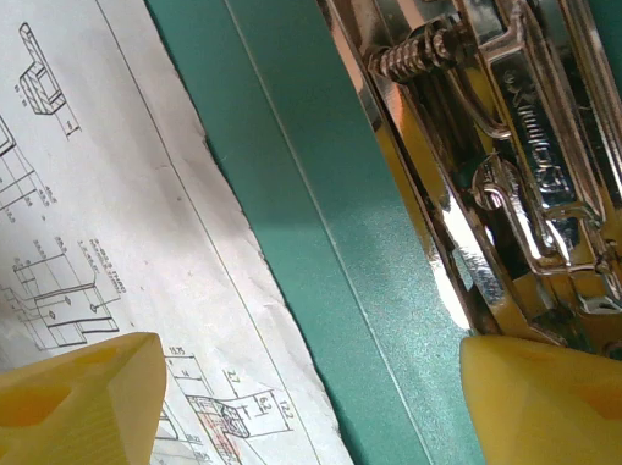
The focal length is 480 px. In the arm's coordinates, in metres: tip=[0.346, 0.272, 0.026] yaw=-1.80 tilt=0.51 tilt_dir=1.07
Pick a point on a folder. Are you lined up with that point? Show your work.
Folder: at (295, 184)
Spot straight below the gripper: (345, 318)
Offset right in the picture ≈ -0.012 m
Offset up in the picture ≈ 0.029 m
Picture right, in the arm's axes = (cos(yaw), sin(yaw)) = (cos(-1.80), sin(-1.80)) = (-0.227, -0.974)
Picture up, in the arm's axes = (-sin(yaw), cos(yaw)) = (0.974, -0.227)
Move = offset right × picture right + offset up × picture up = -0.012 × (-0.227, -0.974) + 0.029 × (0.974, -0.227) = (0.031, 0.005) m
Target = tip + move = (0.346, 0.272) + (0.031, 0.005) = (0.377, 0.277) m
Length of the move = √(0.031² + 0.005²) = 0.031 m
Lined up (within 0.02 m)? 0.031 ≥ 0.02, so no
